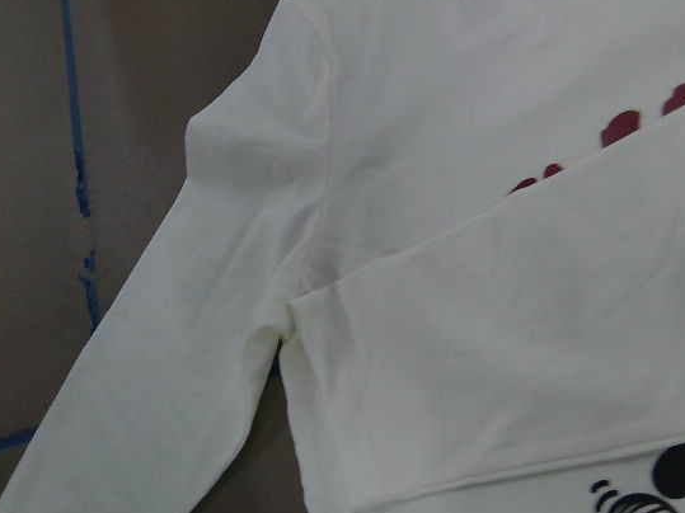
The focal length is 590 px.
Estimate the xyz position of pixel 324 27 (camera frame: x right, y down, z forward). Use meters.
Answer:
(-0.011, -0.142, 0.363)

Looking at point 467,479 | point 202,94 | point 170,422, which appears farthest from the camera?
point 202,94

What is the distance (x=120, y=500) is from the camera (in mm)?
376

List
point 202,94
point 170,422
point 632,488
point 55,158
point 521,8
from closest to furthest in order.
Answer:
point 632,488
point 521,8
point 170,422
point 202,94
point 55,158

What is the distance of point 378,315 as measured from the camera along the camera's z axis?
1.037 ft

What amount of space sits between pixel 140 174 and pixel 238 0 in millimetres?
138

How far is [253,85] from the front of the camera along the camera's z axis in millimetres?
380

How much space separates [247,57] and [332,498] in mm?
277

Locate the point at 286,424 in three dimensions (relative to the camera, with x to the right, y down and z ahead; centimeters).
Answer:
(-3.2, 9.5, 33.3)

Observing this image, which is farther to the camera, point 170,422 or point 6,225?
point 6,225

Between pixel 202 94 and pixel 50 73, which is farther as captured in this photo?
pixel 50 73

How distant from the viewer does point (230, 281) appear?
0.36 m

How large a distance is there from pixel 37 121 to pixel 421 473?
407 millimetres

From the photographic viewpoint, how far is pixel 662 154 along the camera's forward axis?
26.7cm

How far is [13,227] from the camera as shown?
470mm

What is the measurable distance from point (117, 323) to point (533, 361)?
274mm

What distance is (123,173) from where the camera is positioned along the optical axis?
0.42 m

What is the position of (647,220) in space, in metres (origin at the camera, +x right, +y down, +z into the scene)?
(0.137, -0.016, 0.265)

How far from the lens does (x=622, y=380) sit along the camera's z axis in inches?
10.20

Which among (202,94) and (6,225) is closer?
(202,94)

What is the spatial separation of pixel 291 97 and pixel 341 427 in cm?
20.0

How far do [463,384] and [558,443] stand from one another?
0.163 ft

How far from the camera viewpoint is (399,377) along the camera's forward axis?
1.000 feet
